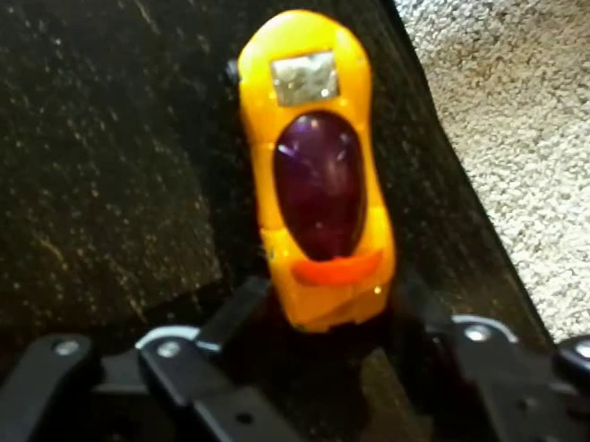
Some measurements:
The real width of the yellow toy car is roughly 2.6 cm.
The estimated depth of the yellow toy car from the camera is 14.0 cm.
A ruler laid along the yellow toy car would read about 7.1 cm.
